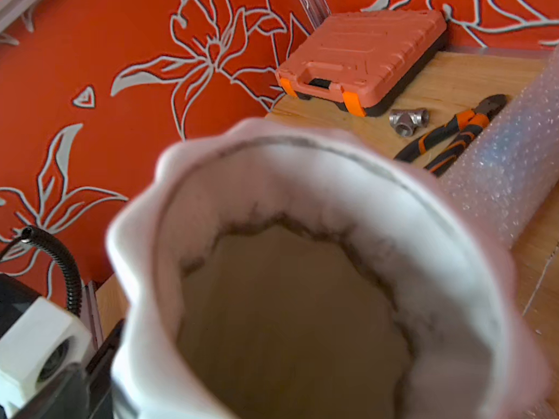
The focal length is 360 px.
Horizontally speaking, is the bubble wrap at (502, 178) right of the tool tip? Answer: yes
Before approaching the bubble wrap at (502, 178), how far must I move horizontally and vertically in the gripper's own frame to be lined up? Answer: 24 cm right, then 7 cm down
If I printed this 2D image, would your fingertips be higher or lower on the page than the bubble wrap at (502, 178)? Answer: lower
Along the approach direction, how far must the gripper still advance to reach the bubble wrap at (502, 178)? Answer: 24 cm
